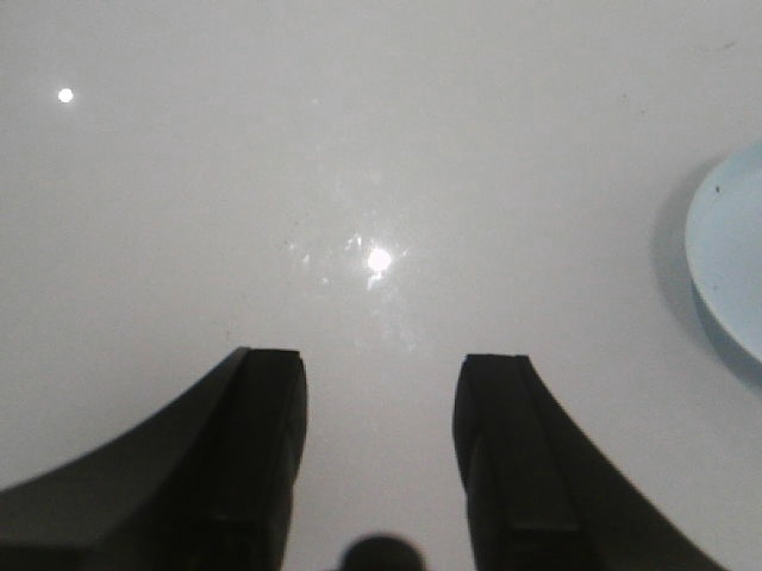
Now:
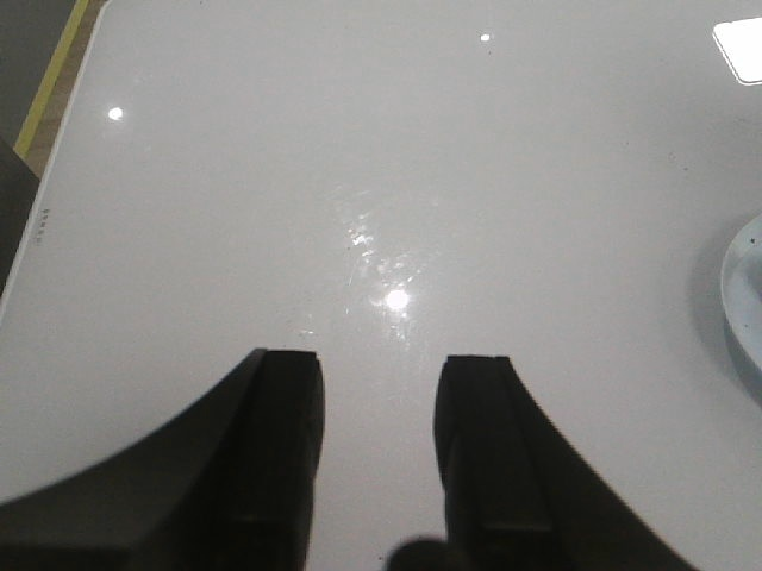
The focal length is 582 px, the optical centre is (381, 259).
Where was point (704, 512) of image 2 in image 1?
[680, 501]
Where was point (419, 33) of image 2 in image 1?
out of view
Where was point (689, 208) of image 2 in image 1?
[648, 157]
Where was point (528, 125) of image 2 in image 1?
[467, 77]
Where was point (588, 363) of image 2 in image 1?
[547, 345]
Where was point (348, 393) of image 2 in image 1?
hidden
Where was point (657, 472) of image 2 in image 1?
[628, 461]
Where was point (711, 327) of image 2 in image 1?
[678, 291]
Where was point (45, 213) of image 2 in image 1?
out of view
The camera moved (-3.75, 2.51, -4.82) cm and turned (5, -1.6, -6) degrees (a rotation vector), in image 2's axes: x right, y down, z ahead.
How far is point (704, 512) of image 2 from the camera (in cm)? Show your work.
Same point in image 1: (680, 501)
Lens distortion: small
Without the rotation = (680, 501) rotated by (-5, 1.6, 6) degrees = (683, 600)
Shift in y = 600 - 512 = 88 px
Pixels from centre = 600 - 259 = 341 px
Depth = (focal length * move down - pixels from centre * move ahead) / shift = (582 * 2.51 - 341 * (-4.82)) / 88 = (1460.82 - (-1643.62)) / 88 = 3104.44 / 88 = 35.3 cm
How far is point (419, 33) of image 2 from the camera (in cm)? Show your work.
Same point in image 1: out of view, so can't triangulate
Depth by eye ~ 64.3 cm
